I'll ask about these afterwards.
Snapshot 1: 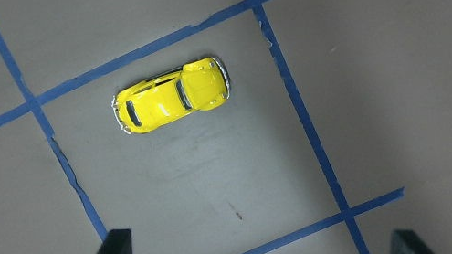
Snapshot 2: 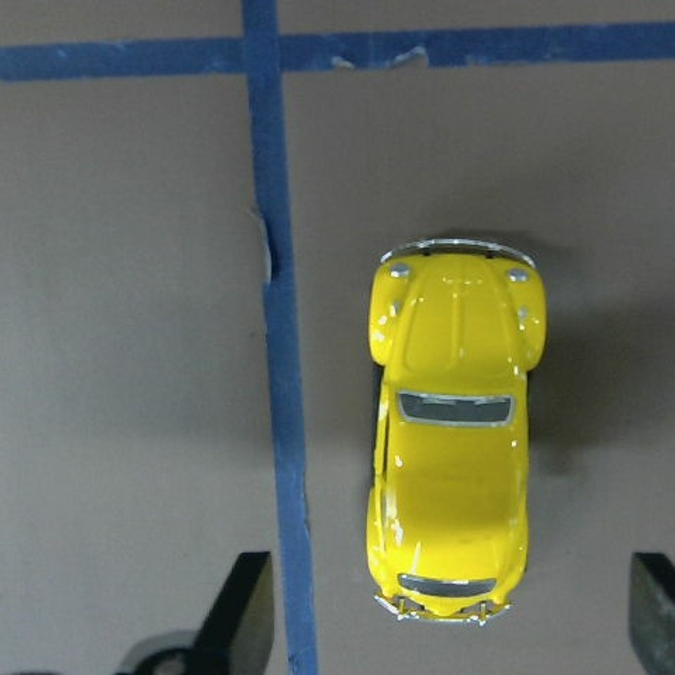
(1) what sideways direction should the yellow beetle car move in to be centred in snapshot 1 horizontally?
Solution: right
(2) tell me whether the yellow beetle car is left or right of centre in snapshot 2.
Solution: right
